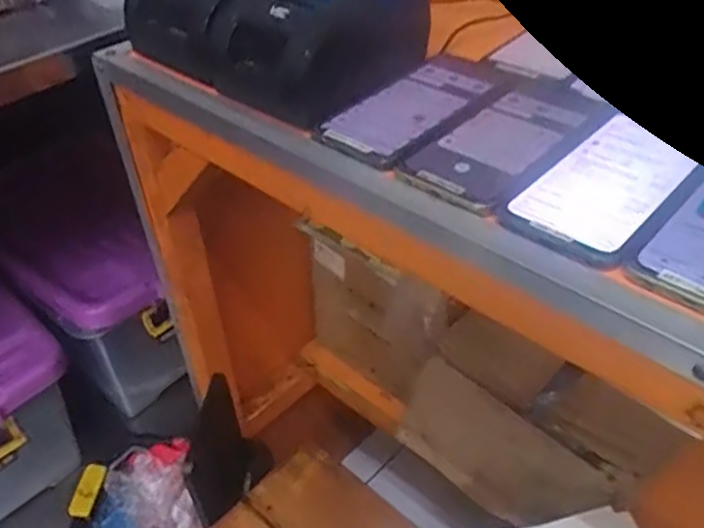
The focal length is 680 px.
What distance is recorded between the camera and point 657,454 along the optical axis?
732 mm

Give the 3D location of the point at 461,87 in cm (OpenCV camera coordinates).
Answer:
(8.9, -14.3, 54.9)

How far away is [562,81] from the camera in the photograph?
0.56 metres

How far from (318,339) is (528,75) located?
59.2 cm

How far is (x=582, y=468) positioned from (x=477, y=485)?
0.455 feet

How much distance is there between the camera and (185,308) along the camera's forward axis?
830mm

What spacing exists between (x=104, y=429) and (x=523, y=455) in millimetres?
706

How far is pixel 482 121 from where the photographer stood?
503 mm

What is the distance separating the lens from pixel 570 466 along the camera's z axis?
0.75 m

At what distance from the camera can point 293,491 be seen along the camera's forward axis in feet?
2.34

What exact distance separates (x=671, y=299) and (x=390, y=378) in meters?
0.64

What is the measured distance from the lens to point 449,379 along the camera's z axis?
82.4 cm

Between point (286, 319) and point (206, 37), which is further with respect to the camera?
point (286, 319)

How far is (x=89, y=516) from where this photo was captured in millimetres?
872

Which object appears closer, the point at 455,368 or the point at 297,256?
the point at 455,368

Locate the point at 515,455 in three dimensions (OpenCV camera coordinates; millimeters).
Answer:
(191, 224, 790)

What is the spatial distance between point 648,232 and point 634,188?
47 millimetres

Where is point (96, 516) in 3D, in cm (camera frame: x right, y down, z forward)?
(-32.9, 32.5, 87.0)

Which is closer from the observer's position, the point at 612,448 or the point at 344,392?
the point at 612,448

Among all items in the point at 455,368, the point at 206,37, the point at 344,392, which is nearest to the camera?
the point at 206,37

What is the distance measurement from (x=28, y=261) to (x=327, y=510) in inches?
27.16

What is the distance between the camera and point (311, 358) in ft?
3.53

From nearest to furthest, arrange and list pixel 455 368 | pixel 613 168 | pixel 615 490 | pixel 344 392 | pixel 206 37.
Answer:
pixel 613 168
pixel 206 37
pixel 615 490
pixel 455 368
pixel 344 392
